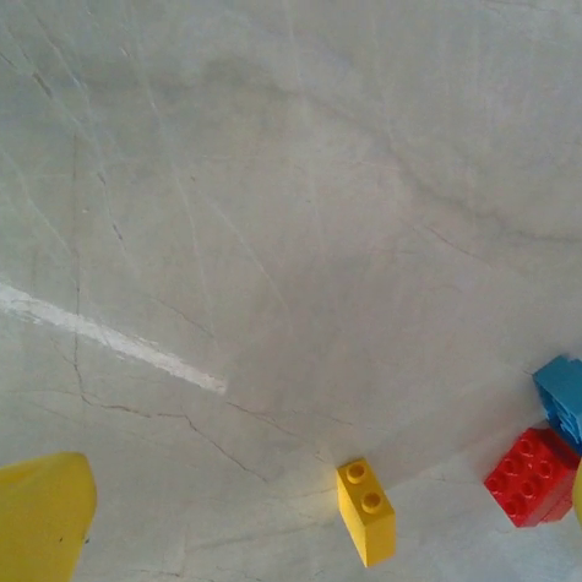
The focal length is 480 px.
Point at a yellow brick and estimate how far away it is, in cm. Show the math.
Position in the image: (365, 507)
Endpoints: (345, 464), (387, 556)
Size in pixels = √((387 - 345)² + (556 - 464)²) = 101 px
Actual size ≈ 4.8 cm
Distance from the camera = focal length × actual size / size in pixels = 480 × 4.8 / 101 = 22.8 cm
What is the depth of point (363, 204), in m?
0.16
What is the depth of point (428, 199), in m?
0.17
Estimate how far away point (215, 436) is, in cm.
18.7
